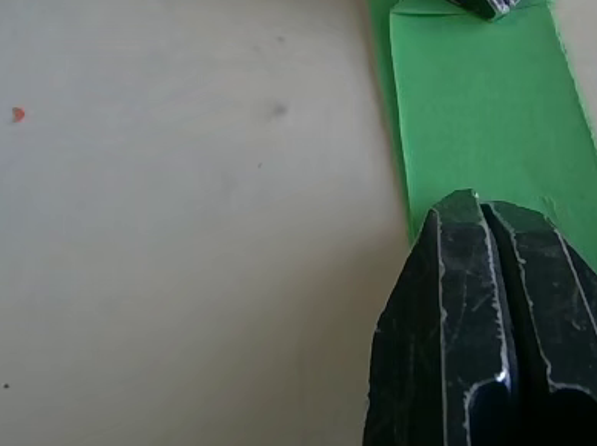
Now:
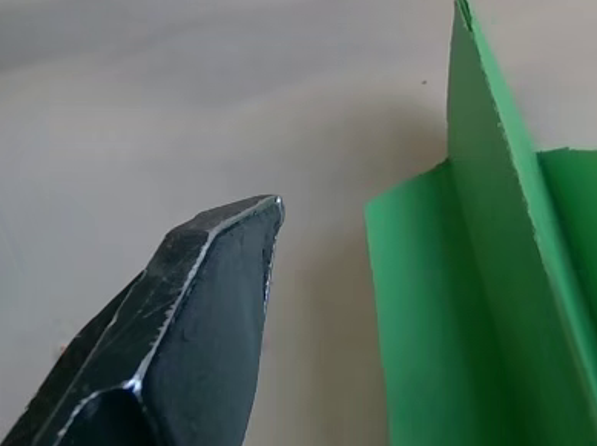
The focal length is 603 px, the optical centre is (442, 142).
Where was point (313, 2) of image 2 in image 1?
out of view
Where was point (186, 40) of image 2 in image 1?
out of view
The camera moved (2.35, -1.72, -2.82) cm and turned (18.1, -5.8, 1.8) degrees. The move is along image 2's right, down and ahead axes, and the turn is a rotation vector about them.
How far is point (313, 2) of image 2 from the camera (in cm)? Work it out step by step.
Same point in image 1: out of view, so can't triangulate
Depth by eye: about 25.5 cm
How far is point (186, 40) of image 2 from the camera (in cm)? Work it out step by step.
Same point in image 1: out of view, so can't triangulate
Depth by eye: about 24.6 cm
